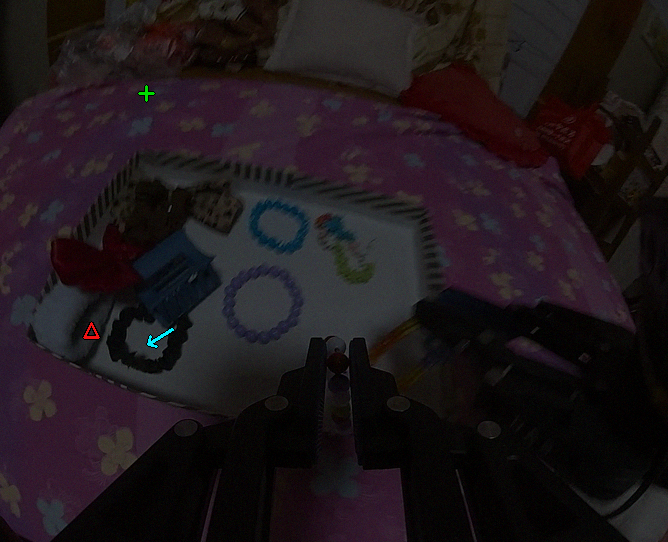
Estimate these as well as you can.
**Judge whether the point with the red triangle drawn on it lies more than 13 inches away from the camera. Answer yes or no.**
no

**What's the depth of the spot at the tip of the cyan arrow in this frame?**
approx. 7.3 inches

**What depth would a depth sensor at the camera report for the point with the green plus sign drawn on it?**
approx. 16.0 inches

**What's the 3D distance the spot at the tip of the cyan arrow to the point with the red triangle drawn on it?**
approx. 1.9 inches

